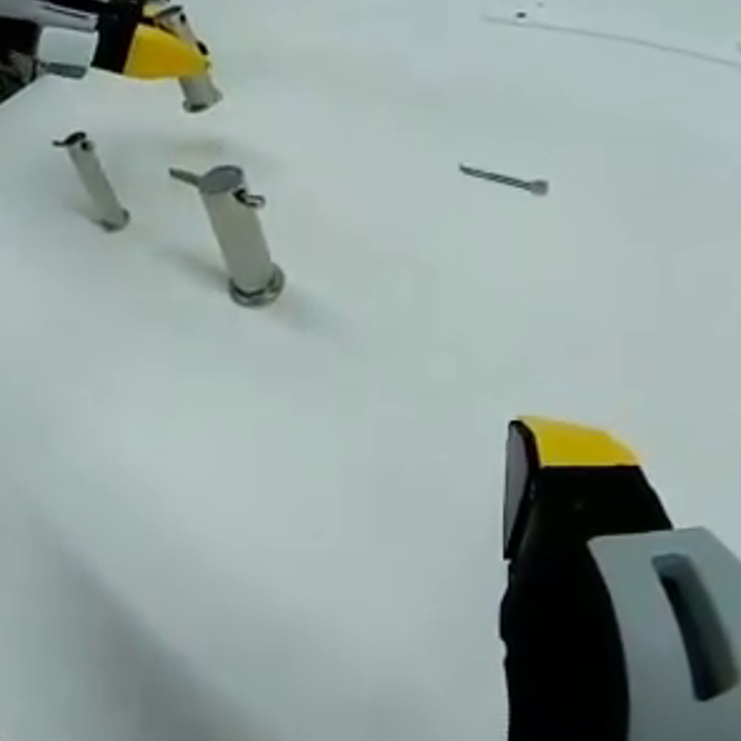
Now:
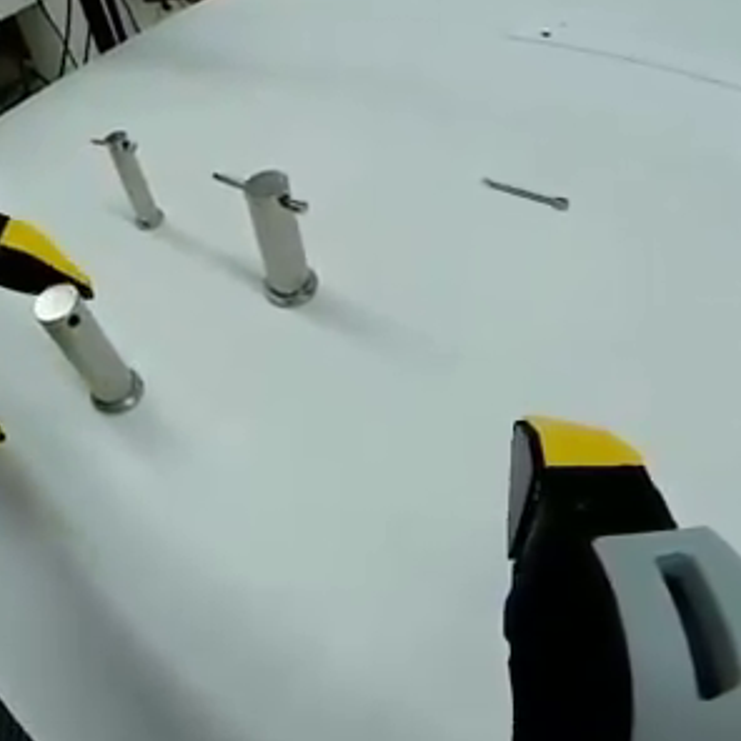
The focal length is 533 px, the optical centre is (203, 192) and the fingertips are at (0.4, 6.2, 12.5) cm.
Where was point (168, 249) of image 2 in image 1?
[132, 249]
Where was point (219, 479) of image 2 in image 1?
[187, 483]
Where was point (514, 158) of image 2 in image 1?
[491, 143]
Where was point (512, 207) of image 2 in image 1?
[489, 194]
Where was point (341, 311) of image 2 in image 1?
[309, 308]
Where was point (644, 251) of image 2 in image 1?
[630, 234]
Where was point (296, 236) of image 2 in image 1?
[258, 232]
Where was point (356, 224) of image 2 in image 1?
[325, 216]
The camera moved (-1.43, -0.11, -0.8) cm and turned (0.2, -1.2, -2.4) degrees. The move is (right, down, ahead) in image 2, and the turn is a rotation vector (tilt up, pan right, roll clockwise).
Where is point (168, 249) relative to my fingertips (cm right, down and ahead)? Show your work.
Same point in image 1: (132, 249)
Lens distortion: small
Corrected for the turn = (132, 249) rotated by (-0.2, 1.2, 2.4) degrees = (141, 248)
Disparity in x = 141 − 168 = -27 px
Pixels from centre = 141 − 203 = -62 px
Depth = (focal length × move right − pixels from centre × move ahead) ÷ disparity = (533 × (-1.43) − (-62) × (-0.8)) ÷ (-27) = (-762.19 − 49.6) ÷ (-27) = -811.79 ÷ (-27) = 30.1 cm
Right of the camera = (x − centre x) × depth ÷ focal length = (168 − 203) × 30.1 ÷ 533 = -2.0 cm
Down from the camera = (y − centre y) × depth ÷ focal length = (249 − 192) × 30.1 ÷ 533 = 3.2 cm
Offset = (right, down, depth) − fingertips = (-2.0, 3.2, 30.1) − (0.4, 6.2, 12.5) = (-2.4, -3.0, 17.6) cm
Between the fingers? no
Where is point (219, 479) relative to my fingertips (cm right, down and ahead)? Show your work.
Same point in image 1: (187, 483)
Lens distortion: too large to triangulate
Depth ≈ 18.4 cm
Right of the camera ≈ 0.6 cm
Down from the camera ≈ 11.1 cm
Offset = (right, down, depth) − fingertips = (0.6, 11.1, 18.4) − (0.4, 6.2, 12.5) = (0.2, 4.9, 5.9) cm
Between the fingers? no
